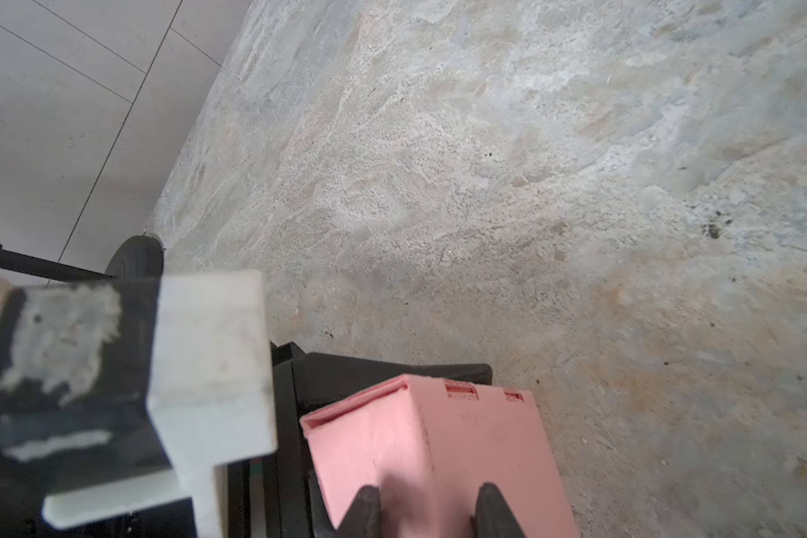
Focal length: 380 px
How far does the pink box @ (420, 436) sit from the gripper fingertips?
Approximately 0.7in.
